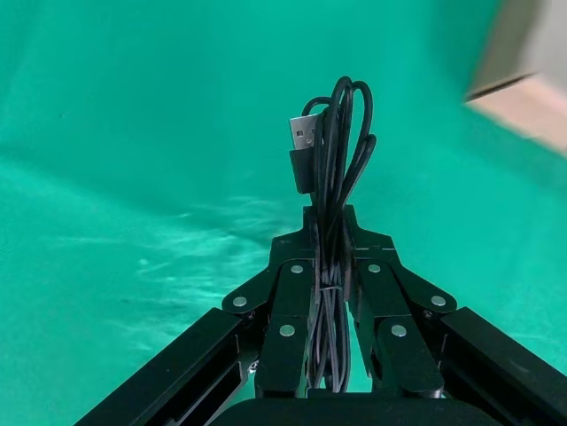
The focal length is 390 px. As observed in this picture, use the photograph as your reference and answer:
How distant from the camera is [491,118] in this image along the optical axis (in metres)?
0.252

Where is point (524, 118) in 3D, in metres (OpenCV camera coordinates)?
(0.156, -0.061, 0.240)

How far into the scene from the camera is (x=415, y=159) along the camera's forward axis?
245 mm

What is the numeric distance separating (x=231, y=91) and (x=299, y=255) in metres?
0.134

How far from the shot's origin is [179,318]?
0.743 feet

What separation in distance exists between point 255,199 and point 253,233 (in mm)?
20

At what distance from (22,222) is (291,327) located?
7.37 inches

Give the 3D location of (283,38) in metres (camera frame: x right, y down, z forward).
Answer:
(0.000, -0.101, 0.226)

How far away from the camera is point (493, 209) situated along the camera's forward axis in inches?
10.11

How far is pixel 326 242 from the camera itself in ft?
0.457

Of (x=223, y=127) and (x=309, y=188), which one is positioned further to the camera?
(x=223, y=127)

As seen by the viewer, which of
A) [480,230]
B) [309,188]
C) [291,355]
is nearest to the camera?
[291,355]

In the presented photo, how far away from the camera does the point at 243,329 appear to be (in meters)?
0.096

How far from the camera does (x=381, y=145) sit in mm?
241

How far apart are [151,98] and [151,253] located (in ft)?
0.280

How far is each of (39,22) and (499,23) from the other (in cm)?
27.3

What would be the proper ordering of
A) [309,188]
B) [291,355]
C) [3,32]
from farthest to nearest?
[3,32] > [309,188] > [291,355]

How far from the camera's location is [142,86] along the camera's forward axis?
0.705 feet

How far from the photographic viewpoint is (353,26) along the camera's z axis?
0.232m

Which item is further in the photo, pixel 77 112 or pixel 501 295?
pixel 501 295

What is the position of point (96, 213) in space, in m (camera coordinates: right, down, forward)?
(-0.102, 0.000, 0.216)

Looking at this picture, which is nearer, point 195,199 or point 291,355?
point 291,355

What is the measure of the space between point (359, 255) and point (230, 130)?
5.22 inches
